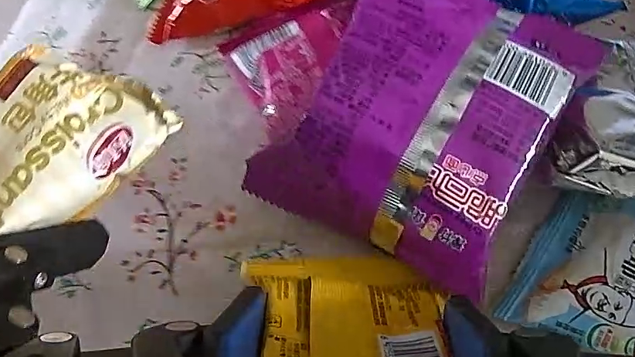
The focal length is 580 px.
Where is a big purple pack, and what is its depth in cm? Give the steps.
Position in the image: (443, 93)
Endpoints: (327, 68), (526, 169)
Span in the image = sqrt((526 - 327)**2 + (169 - 68)**2) = 223 px
Real span ~ 7.5 cm
Depth = focal length * real span / span in the image = 580 * 7.5 / 223 = 19.5 cm
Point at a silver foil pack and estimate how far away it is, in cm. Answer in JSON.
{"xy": [627, 135], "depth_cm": 17.4}
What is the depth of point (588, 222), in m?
0.189
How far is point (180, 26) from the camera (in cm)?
26.7
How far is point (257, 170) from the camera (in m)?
0.207
